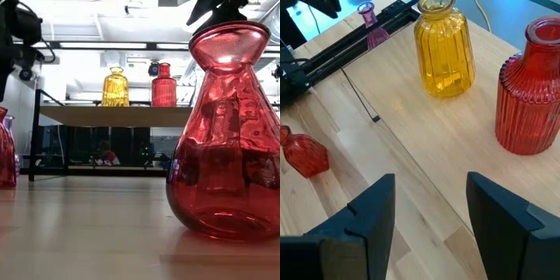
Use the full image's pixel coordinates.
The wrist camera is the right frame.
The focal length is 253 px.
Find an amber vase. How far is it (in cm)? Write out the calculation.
Pixel: (446, 50)
Endpoints: (416, 52), (469, 43)
Apparent size = √((469 − 416)² + (52 − 43)²) = 54 px
Physical size ≈ 5.7 cm
Distance from the camera = focal length × physical size ÷ apparent size = 253 × 5.7 ÷ 54 = 26.7 cm
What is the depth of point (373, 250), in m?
0.065
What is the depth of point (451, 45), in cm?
25.9
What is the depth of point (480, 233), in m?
0.089
